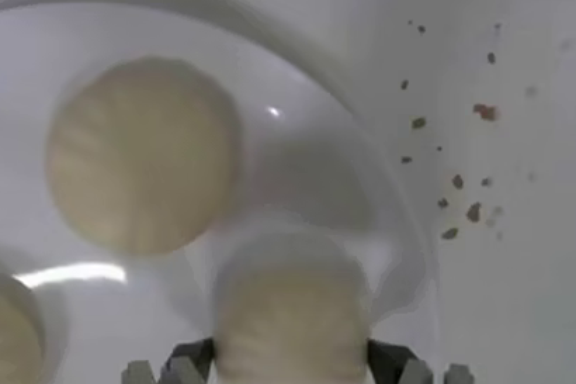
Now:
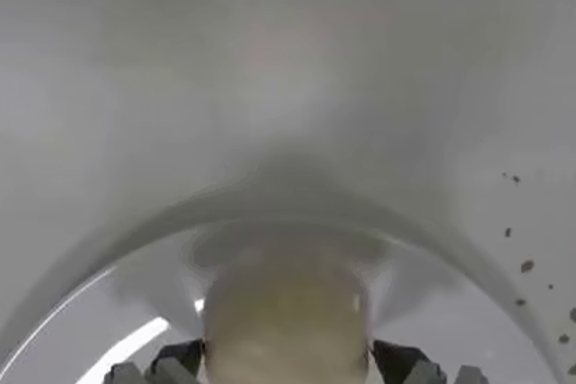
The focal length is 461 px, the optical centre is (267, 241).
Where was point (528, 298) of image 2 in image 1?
[413, 157]
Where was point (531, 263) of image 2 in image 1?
[423, 121]
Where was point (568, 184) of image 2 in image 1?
[474, 48]
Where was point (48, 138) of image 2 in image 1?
out of view
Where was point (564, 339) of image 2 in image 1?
[442, 204]
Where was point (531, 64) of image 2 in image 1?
out of view
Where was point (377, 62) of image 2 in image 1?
out of view
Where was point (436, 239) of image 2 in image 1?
[328, 82]
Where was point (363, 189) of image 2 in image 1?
[255, 15]
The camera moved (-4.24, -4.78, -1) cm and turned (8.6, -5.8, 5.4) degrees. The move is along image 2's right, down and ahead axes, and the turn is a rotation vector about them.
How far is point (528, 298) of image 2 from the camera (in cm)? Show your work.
Match in image 1: (413, 157)
Lens distortion: small
Corrected for the turn = (413, 157) rotated by (-8.6, 5.8, -5.4) degrees = (457, 210)
Parallax in y = 210 - 298 = -88 px
Pixels from centre = 210 - 241 = -31 px
Depth = (focal length * move down - pixels from centre * move ahead) / parallax = (461 * (-4.78) - (-31) * (-1)) / (-88) = (-2203.58 - 31) / (-88) = -2234.58 / (-88) = 25.4 cm
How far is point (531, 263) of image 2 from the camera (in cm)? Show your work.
Match in image 1: (423, 121)
Lens distortion: small
Corrected for the turn = (423, 121) rotated by (-8.6, 5.8, -5.4) degrees = (462, 173)
Parallax in y = 173 - 263 = -90 px
Pixels from centre = 173 - 241 = -68 px
Depth = (focal length * move down - pixels from centre * move ahead) / parallax = (461 * (-4.78) - (-68) * (-1)) / (-90) = (-2203.58 - 68) / (-90) = -2271.58 / (-90) = 25.2 cm
